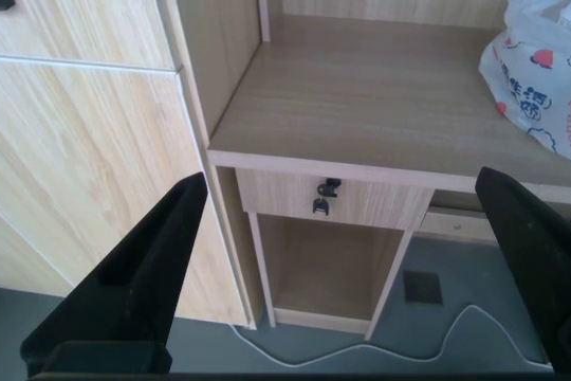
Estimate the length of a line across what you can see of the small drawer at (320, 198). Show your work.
Real span ≈ 26.5 cm
Edge pixels: (240, 190), (425, 209)
Apparent span = √((425 - 240)² + (209 - 190)²) = 186 px
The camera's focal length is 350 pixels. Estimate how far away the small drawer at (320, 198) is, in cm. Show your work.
Distance = focal length · real span / apparent span = 350 · 26.5 / 186 = 49.9 cm
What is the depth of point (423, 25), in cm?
67.7
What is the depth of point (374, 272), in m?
0.824
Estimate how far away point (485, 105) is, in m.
0.515
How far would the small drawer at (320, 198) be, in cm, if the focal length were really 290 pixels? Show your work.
Distance = focal length · real span / apparent span = 290 · 26.5 / 186 = 41.3 cm
